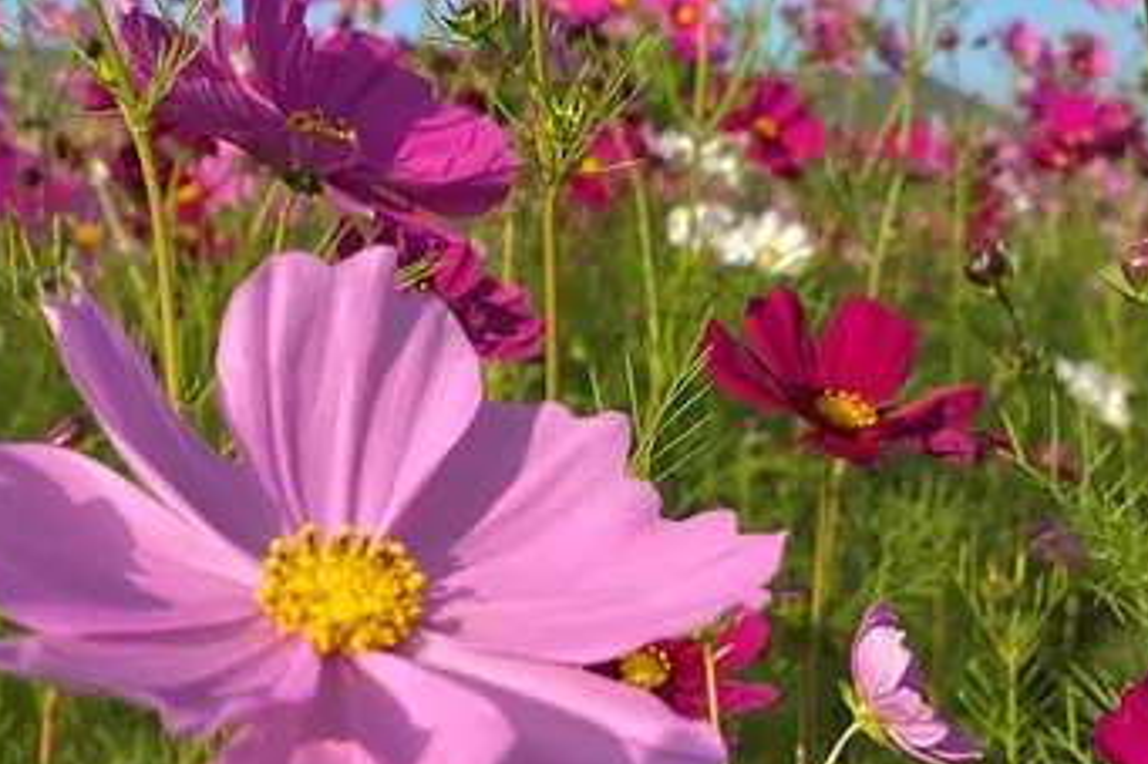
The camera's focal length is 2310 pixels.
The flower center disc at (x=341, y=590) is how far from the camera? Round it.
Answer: approx. 25 centimetres
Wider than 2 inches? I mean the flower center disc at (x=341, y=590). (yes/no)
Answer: no
